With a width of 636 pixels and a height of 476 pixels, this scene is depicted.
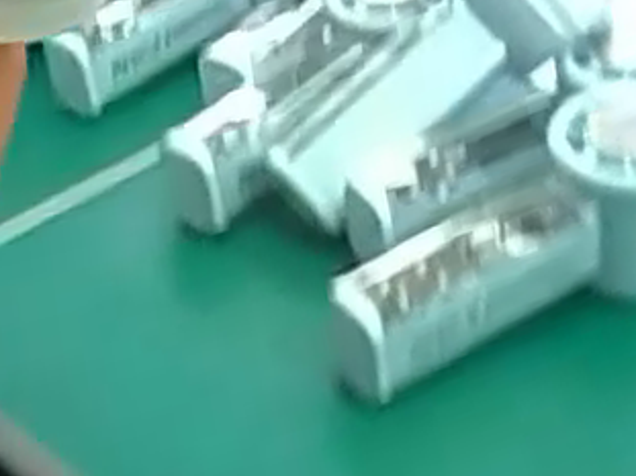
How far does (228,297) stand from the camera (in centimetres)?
59.3

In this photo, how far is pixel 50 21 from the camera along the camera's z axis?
15.45 inches

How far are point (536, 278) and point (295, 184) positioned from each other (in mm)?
110

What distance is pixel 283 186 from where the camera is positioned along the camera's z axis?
60.1 cm

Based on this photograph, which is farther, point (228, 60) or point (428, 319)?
point (228, 60)

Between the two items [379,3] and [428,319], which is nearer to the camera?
[428,319]

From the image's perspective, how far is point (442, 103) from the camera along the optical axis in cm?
60.4

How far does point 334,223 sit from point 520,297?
0.09 meters

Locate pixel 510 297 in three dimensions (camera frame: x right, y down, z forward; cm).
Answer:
(6.7, 2.0, 52.6)

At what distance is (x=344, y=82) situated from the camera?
620 mm

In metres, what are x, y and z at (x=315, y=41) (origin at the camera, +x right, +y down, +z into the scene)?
(-0.001, -0.085, 0.643)

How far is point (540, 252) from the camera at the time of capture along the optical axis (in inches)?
20.89

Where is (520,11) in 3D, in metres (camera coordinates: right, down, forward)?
(0.079, -0.089, 0.585)

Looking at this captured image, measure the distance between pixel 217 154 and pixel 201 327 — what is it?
6.9 centimetres

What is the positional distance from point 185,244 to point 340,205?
0.07m

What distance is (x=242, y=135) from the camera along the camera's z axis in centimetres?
58.7

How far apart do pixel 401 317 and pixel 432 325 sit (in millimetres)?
16

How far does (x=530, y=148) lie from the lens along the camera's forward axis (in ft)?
1.83

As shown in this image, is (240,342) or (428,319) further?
(240,342)

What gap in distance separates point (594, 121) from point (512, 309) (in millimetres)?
77

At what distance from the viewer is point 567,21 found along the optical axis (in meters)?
0.58
